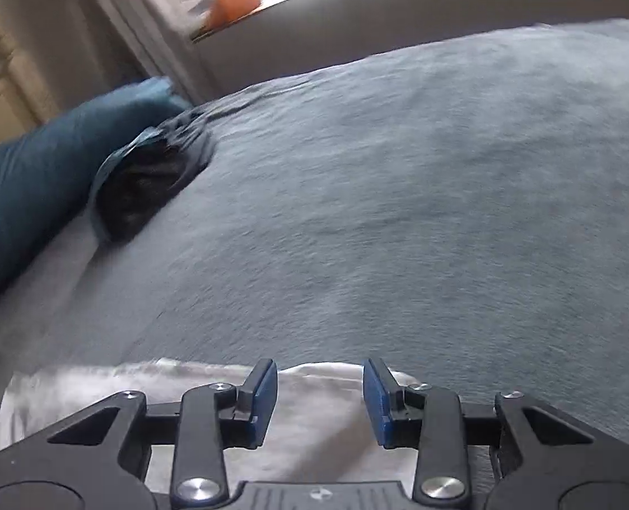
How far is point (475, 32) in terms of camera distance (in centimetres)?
118.0

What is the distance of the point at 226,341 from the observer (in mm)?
322

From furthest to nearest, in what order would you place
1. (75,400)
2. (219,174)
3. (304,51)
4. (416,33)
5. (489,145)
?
1. (304,51)
2. (416,33)
3. (219,174)
4. (489,145)
5. (75,400)

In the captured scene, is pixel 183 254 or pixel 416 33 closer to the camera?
pixel 183 254

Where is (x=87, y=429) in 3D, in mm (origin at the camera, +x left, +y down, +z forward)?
(47, 36, 72)

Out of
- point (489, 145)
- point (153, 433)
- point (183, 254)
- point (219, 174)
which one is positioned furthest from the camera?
point (219, 174)

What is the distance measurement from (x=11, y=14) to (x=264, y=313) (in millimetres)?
1731

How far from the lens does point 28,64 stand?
119.8 cm

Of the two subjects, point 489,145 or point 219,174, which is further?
point 219,174

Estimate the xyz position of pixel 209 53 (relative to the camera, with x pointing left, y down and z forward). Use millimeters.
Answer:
(448, -862, 1602)

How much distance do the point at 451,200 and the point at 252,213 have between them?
221 mm

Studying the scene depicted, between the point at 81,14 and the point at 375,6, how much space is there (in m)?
1.208

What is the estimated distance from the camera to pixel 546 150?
335mm

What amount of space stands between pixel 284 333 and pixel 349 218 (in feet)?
0.423

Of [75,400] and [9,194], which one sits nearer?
[75,400]

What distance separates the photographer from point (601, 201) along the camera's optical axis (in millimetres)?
263

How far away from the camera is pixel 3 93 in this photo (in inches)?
45.12

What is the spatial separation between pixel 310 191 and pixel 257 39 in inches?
52.37

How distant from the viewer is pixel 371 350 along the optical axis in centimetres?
25.9

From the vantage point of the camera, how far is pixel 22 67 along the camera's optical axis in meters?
1.174

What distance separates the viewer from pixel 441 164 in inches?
15.09

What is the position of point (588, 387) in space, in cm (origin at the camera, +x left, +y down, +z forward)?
(-14.5, 6.9, 17.8)

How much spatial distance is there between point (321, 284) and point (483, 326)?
0.441ft
